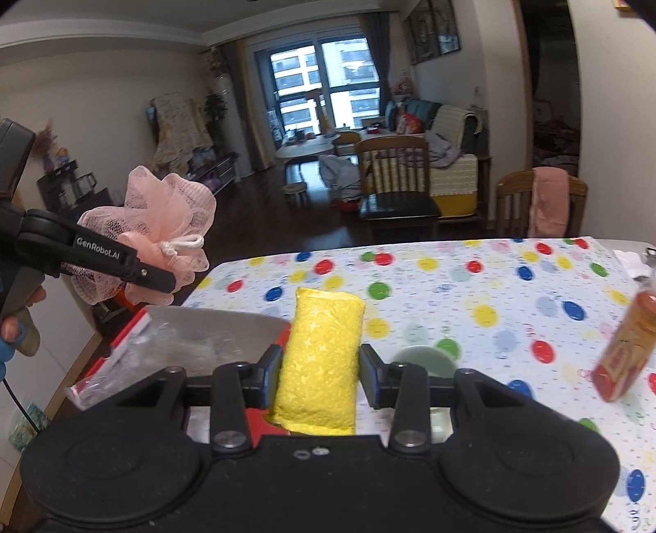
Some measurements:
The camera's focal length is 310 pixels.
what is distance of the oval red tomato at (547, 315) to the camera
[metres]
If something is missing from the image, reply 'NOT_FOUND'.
NOT_FOUND
Does the camera see the spot at (66, 349) at a greater distance than the spot at (272, 52)? Answer yes or no.
No.
Quick one: the table at (471, 295) or the spot at (124, 133), which is farther out from the camera? If something is missing from the image, reply 'NOT_FOUND'.
spot at (124, 133)
Where in the image do you see a red box, and how far from the camera (in metres)? If something is missing from the image, reply 'NOT_FOUND'.
(135, 328), 0.43 metres
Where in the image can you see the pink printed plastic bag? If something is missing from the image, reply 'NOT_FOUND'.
NOT_FOUND
